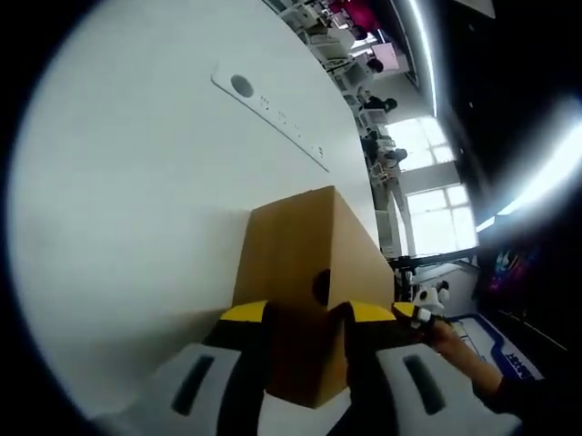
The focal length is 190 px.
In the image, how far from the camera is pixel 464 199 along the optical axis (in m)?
3.755

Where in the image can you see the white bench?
(136, 200)

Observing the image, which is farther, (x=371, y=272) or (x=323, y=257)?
(x=371, y=272)

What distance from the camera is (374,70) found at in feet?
6.725

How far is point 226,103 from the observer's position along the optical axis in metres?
0.168

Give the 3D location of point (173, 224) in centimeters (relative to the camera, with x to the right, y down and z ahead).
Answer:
(-8.7, 0.2, 10.7)

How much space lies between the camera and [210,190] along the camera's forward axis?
13.9 centimetres

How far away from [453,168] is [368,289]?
5.693 meters

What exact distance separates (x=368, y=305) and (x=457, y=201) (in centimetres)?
551.0

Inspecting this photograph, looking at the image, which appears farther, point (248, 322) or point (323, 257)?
point (323, 257)

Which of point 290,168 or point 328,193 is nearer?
point 328,193

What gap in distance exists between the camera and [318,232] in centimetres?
12.0

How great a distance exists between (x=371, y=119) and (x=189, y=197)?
3.853 m

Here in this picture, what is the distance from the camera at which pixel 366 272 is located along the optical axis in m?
0.163

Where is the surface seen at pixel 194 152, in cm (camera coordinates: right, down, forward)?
(-8.8, -5.6, 12.9)

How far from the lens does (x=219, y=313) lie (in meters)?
0.122

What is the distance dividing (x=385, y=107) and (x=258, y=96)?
11.747ft

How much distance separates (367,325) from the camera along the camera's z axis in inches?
3.26

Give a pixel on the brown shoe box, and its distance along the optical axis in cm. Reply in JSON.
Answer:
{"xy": [306, 300], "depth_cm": 10.3}
